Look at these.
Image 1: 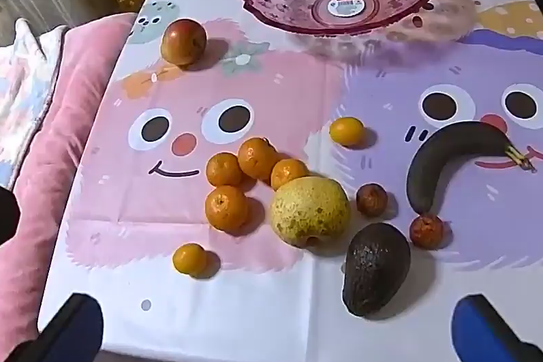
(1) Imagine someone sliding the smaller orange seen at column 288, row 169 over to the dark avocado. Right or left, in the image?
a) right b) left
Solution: a
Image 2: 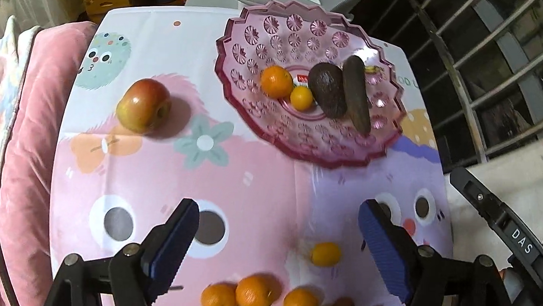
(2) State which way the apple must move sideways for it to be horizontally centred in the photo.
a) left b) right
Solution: b
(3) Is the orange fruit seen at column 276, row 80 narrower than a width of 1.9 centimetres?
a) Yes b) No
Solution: b
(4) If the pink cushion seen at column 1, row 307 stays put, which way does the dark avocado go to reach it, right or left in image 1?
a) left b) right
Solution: a
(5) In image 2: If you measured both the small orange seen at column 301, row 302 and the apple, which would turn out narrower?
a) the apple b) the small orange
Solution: b
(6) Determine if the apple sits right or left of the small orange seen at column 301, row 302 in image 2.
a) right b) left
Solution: b
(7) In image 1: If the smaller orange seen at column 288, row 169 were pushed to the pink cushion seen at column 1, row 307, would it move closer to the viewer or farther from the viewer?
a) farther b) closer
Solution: a
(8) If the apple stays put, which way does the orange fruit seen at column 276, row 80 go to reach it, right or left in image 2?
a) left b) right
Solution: a
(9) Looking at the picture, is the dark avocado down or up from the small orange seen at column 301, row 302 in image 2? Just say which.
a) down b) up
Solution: b
